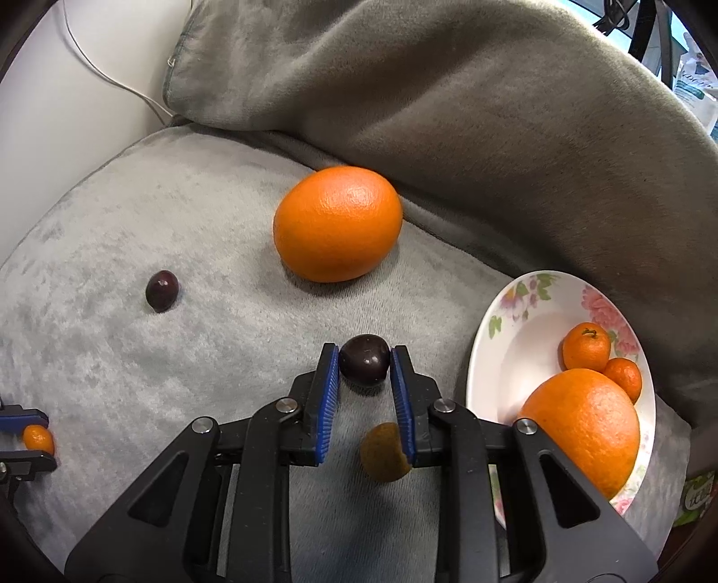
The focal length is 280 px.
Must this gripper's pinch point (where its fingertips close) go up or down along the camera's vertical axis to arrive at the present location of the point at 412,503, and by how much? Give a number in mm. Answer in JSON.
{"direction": "down", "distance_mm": 65}

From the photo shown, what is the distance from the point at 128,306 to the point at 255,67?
0.730ft

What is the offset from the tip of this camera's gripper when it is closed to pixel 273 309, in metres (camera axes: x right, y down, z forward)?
(-0.050, -0.022, 0.018)

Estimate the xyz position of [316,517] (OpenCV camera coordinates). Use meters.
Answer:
(-0.020, 0.103, 0.088)

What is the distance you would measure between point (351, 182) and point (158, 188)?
19.8 cm

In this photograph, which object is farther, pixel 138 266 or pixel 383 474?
pixel 138 266

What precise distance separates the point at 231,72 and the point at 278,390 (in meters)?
0.289

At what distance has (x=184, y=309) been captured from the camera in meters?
0.138

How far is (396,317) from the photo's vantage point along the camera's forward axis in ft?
0.509

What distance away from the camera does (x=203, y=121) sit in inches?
9.62

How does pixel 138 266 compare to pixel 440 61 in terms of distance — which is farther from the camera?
pixel 138 266

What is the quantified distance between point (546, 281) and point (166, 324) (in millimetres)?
235

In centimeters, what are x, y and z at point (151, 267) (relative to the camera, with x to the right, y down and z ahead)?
(-14.3, -1.1, 14.8)

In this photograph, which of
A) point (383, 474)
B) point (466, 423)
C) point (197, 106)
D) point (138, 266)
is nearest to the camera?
point (466, 423)

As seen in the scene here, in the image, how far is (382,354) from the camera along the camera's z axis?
0.397 ft

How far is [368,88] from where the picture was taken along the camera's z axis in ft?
0.517

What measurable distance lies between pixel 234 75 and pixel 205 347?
25.5 centimetres

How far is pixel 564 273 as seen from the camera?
0.154 metres

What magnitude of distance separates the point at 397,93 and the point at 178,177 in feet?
0.678

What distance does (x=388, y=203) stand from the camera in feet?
0.453

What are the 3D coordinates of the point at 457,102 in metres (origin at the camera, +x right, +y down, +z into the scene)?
(0.058, -0.109, 0.134)

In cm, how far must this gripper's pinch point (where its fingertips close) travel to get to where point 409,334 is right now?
3.4

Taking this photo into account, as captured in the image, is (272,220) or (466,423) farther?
(272,220)

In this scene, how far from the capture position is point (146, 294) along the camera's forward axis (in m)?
0.127

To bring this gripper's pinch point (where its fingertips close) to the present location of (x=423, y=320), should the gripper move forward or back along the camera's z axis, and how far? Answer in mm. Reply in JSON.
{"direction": "forward", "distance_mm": 27}

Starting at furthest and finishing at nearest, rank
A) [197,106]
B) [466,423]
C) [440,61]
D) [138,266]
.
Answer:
[197,106] → [138,266] → [440,61] → [466,423]

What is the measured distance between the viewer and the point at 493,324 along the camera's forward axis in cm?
12.9
